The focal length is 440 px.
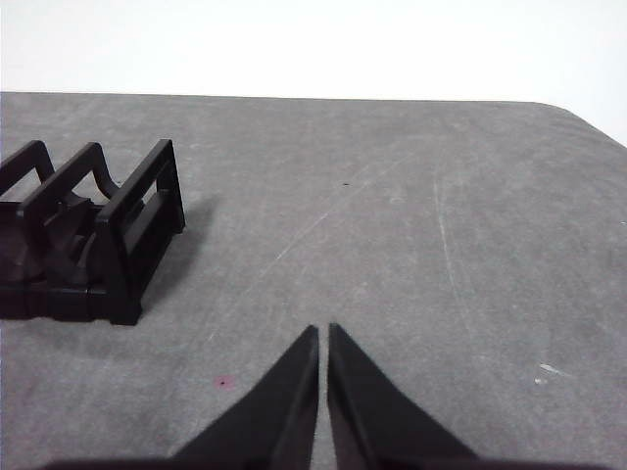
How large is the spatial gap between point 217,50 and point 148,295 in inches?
18.27

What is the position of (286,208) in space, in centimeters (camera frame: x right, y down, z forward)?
(-3.2, -2.4, 40.9)

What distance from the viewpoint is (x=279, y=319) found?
0.948ft

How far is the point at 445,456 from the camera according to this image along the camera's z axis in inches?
2.58

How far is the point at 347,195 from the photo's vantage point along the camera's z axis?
1.423ft

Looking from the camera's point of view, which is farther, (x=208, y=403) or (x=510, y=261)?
(x=510, y=261)

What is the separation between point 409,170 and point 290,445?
43.4 centimetres

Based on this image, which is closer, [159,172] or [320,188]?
[159,172]

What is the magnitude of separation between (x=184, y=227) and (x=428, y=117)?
41.5 centimetres

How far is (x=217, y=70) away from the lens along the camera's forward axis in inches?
26.12

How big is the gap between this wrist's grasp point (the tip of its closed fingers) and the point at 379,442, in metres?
0.054

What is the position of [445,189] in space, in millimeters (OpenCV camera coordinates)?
(127, -45, 453)

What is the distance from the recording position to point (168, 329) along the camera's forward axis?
0.913 ft

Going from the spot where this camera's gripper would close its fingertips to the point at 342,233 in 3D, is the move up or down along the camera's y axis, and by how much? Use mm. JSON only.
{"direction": "up", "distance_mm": 30}

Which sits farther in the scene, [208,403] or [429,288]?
[429,288]

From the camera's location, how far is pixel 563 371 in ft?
0.865

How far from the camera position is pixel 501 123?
0.633 metres

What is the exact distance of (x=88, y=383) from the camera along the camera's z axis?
24.3cm

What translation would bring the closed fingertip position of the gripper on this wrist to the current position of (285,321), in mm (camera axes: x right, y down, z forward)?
(-24, 28, 164)

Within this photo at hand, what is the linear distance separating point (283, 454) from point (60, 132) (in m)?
0.574

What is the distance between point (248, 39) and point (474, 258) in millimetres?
473

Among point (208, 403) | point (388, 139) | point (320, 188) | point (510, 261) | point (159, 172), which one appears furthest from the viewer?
point (388, 139)

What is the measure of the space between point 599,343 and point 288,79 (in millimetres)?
545

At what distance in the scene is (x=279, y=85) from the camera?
678mm

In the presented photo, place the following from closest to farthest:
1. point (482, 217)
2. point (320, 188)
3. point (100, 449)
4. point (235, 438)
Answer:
point (235, 438), point (100, 449), point (482, 217), point (320, 188)

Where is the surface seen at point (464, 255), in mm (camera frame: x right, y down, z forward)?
(116, 17, 359)

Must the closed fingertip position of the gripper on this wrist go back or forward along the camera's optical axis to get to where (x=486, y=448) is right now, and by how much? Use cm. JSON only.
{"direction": "forward", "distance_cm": 9.8}
